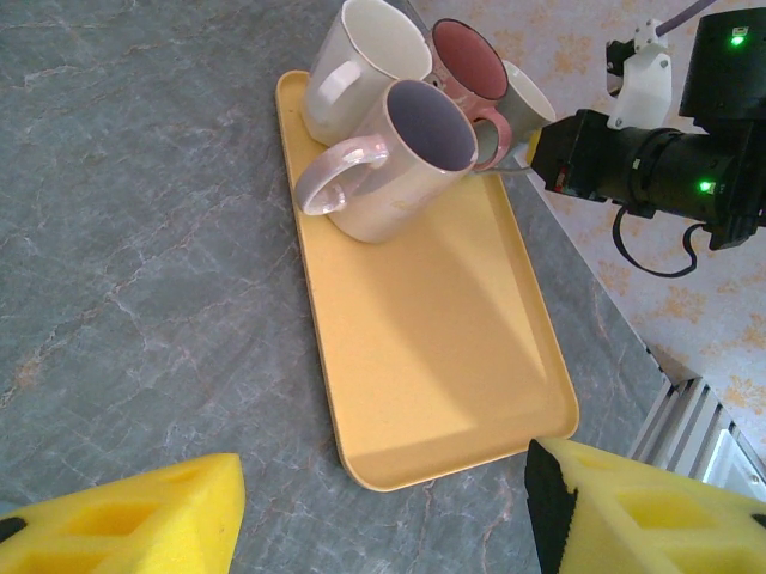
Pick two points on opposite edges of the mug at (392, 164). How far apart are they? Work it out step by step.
Physical span ≈ 13.5 cm
Edge pixels: (334, 222), (454, 103)
Apparent span = √((454 - 334)² + (222 - 103)²) = 169 px
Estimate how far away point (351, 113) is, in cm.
37.0
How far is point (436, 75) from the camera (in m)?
0.390
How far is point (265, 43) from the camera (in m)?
0.459
